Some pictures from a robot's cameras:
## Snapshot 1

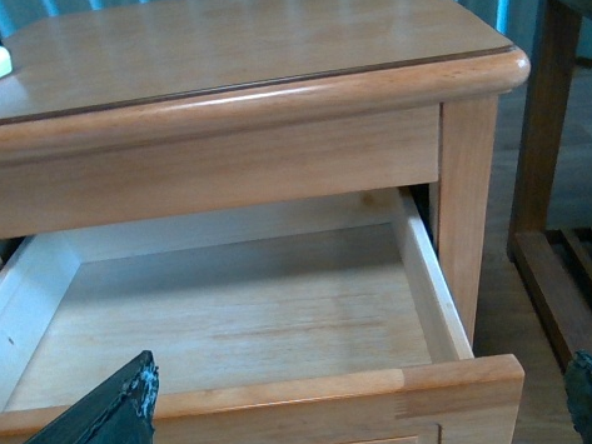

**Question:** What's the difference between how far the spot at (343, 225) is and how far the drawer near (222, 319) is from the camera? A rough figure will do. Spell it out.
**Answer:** seventy-four millimetres

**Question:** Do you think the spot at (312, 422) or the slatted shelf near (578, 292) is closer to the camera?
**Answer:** the spot at (312, 422)

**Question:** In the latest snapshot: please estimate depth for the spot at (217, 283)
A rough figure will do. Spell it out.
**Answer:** four hundred seventy millimetres

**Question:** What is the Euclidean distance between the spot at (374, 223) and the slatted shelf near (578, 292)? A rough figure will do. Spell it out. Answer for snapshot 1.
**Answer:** four hundred thirteen millimetres

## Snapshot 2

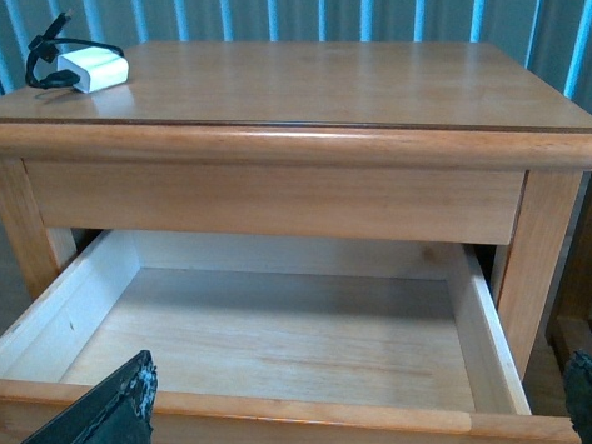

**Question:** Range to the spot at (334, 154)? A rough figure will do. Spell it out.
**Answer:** three hundred thirty-eight millimetres

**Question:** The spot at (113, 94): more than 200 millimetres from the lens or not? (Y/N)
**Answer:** Y

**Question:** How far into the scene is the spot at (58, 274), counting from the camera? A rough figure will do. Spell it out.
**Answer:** four hundred thirty-seven millimetres

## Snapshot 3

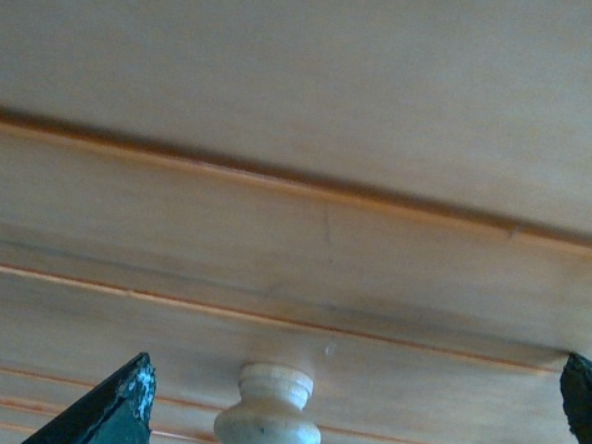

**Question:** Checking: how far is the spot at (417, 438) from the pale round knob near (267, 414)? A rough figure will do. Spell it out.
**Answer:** sixty-three millimetres

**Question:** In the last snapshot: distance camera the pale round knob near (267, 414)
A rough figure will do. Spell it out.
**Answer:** one hundred four millimetres

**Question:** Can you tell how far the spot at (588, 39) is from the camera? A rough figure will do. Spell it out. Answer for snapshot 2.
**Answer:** one thousand four hundred fifty-one millimetres

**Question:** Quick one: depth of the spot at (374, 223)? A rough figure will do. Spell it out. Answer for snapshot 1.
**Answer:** five hundred one millimetres

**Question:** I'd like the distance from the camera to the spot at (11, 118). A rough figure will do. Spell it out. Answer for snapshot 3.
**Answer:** sixty-five millimetres

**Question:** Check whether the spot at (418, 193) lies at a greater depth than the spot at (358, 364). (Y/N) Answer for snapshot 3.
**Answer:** N

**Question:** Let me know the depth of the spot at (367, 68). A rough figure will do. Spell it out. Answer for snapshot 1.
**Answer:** three hundred fifteen millimetres

